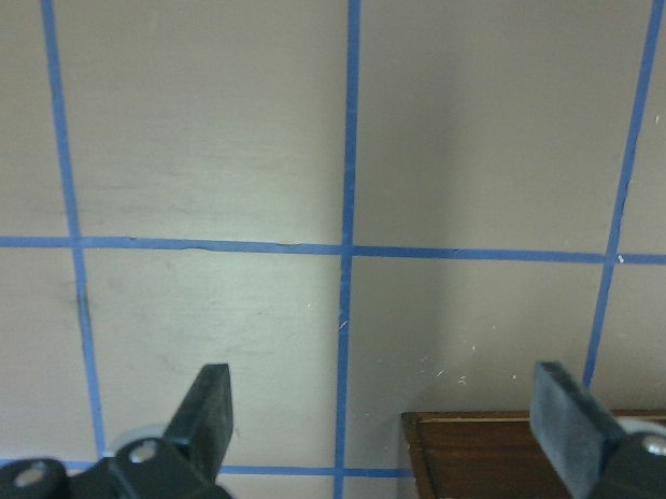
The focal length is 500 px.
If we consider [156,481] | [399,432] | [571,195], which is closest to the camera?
[156,481]

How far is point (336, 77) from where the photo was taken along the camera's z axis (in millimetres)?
407

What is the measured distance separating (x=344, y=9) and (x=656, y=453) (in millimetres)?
379

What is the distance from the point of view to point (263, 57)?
0.403 metres

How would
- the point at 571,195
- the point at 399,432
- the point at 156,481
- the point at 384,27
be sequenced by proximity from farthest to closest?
the point at 399,432, the point at 571,195, the point at 384,27, the point at 156,481

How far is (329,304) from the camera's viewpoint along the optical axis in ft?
1.520

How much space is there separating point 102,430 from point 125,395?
0.048m

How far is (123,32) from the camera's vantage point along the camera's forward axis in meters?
0.398

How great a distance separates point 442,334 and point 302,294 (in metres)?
0.137

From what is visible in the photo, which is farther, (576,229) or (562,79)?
(576,229)

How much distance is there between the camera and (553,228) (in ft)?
1.449

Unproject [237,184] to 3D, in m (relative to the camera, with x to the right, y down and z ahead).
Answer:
(-0.082, -0.056, 0.433)

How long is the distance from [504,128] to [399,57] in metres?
0.105

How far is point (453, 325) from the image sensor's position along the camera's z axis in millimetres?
468

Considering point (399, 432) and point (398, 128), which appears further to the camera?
point (399, 432)

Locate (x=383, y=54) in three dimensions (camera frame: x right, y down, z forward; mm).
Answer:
(41, -157, 402)

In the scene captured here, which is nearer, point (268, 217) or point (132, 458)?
point (132, 458)

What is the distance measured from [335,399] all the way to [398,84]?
0.297 meters

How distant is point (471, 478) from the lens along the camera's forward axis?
0.402m

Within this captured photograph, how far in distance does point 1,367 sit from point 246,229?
0.900 ft

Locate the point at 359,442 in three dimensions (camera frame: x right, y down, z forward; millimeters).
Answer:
(27, 193, 504)

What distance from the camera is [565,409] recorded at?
0.118 meters

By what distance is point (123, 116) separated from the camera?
417 mm
